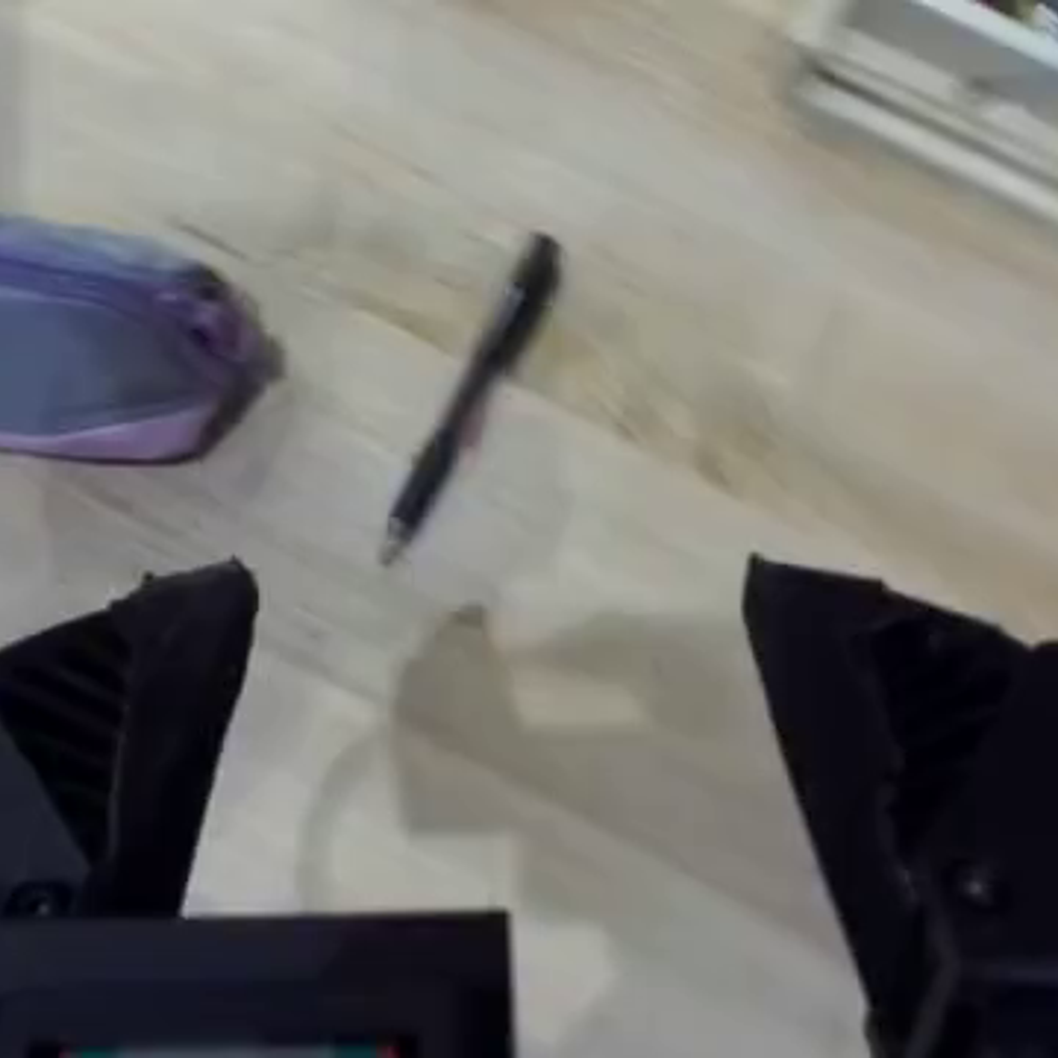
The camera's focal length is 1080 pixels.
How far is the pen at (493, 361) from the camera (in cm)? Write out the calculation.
Physical size ≈ 14.3 cm
Opposite edges: (386, 565), (555, 245)
Size in pixels = √((555 - 386)² + (565 - 245)²) = 362 px
Distance = focal length × physical size / size in pixels = 1080 × 14.3 / 362 = 42.7 cm
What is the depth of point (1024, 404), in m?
0.42
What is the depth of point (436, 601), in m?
0.42
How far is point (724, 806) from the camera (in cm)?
40.8
